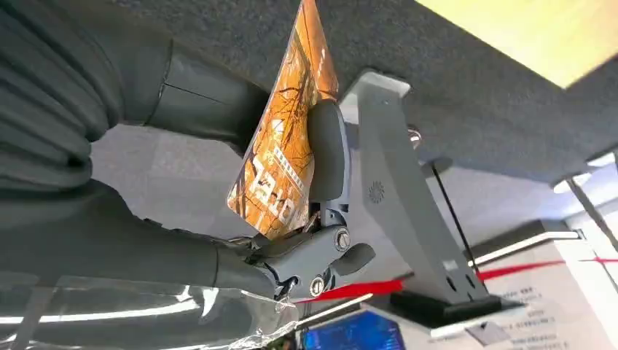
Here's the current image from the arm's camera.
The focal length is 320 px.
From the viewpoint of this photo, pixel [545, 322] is 4.228 m away.
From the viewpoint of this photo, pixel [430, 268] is 1.023 m away.
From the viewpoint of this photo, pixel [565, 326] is 4.061 m away.
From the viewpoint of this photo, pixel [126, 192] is 1.848 m away.
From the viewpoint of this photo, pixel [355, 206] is 2.733 m away.
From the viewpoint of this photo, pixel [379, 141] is 1.297 m away.
